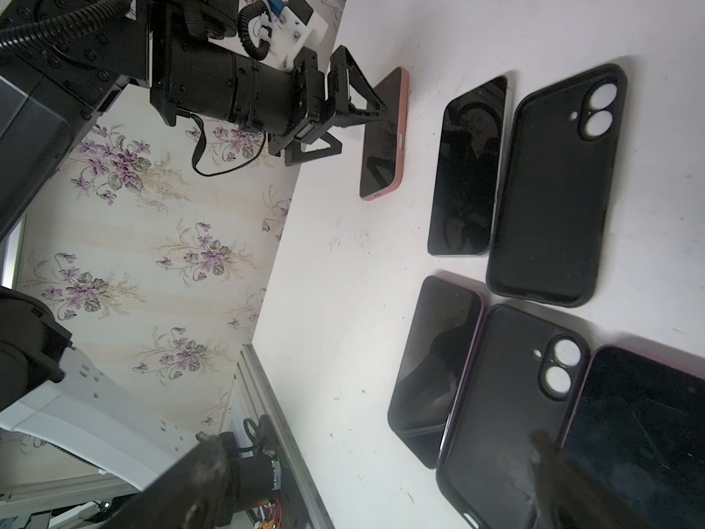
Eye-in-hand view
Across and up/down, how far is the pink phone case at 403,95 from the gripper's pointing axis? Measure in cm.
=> 3.6 cm right and 9.8 cm up
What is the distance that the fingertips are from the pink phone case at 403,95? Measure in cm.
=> 38.5 cm
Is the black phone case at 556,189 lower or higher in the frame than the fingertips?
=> higher
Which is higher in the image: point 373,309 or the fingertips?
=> point 373,309
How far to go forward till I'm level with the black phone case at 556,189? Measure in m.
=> 0.166 m
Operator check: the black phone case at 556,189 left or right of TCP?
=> right
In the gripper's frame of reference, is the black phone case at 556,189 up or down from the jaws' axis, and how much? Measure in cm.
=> 3.8 cm up
